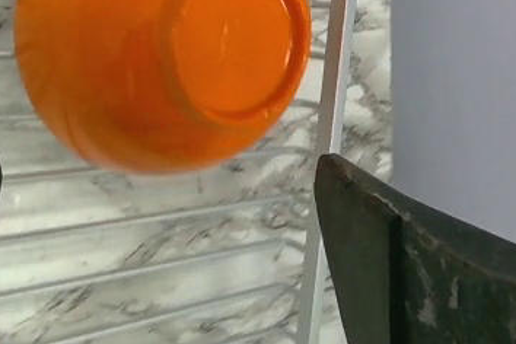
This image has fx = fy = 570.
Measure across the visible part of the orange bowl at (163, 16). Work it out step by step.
True size ≈ 10.0 cm
Edges: (15, 24), (309, 24)
Size in pixels = 309 - 15 = 294 px
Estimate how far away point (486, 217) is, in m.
0.380
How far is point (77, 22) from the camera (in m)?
0.175
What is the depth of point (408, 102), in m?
0.394
